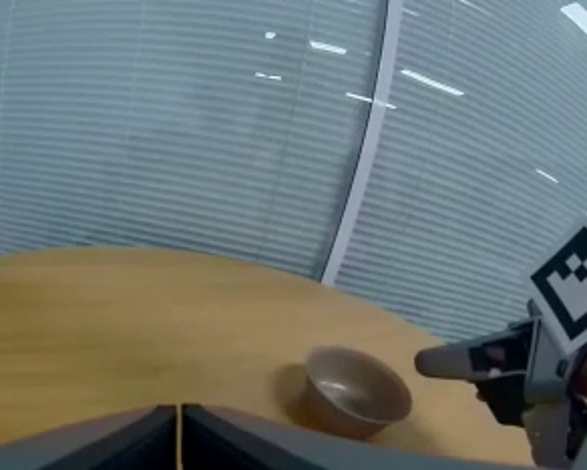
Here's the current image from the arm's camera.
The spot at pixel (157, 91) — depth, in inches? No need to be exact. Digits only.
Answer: 23
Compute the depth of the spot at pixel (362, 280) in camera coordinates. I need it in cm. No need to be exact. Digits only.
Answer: 78
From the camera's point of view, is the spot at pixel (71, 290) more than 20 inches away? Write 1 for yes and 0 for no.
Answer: 0
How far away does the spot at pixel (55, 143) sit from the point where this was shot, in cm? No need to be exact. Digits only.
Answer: 56
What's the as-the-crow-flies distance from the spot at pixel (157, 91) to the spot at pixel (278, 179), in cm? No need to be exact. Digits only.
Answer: 33
